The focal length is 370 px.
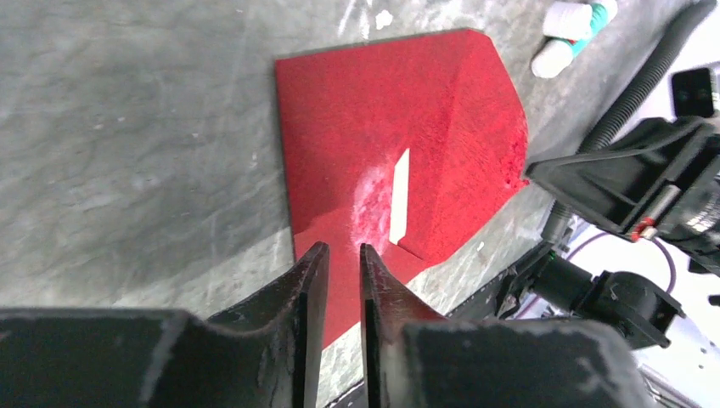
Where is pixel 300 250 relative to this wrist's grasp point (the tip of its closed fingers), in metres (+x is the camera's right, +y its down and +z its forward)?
(-0.021, 0.003, 0.020)

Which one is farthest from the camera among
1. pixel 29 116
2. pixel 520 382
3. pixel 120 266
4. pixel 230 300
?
pixel 230 300

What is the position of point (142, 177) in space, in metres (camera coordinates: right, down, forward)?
(-0.065, -0.009, 0.110)

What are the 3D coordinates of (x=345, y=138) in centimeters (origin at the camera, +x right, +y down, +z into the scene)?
(-0.6, -2.9, 15.6)

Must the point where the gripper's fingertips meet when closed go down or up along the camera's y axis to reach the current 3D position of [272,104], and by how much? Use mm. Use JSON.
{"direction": "up", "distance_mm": 53}

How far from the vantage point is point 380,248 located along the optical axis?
0.690 feet

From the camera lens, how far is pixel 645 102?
42.3cm

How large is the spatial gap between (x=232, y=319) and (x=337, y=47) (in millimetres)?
104

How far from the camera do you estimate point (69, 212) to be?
10.1 centimetres

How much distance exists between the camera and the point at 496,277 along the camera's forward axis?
42.1 cm

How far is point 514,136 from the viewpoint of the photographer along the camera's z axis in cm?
23.6

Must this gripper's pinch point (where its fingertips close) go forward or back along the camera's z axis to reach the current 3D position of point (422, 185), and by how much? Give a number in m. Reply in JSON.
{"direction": "forward", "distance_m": 0.071}

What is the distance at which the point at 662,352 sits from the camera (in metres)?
0.405

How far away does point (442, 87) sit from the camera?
0.187 m

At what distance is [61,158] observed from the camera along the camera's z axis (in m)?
0.094

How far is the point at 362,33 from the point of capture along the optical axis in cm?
14.1

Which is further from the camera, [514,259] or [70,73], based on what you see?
[514,259]

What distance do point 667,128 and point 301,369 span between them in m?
0.342

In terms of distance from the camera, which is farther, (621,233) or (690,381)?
(690,381)

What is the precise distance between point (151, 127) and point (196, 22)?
3.2 cm

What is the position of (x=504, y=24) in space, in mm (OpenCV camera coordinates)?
(81, -102, 203)

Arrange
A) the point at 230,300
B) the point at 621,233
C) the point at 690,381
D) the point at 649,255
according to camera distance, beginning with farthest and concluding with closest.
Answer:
1. the point at 649,255
2. the point at 690,381
3. the point at 621,233
4. the point at 230,300

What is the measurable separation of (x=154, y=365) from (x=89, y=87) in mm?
90

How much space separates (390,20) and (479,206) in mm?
148

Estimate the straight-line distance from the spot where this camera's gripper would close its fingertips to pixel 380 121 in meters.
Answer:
0.060

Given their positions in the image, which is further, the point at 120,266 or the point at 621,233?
the point at 621,233
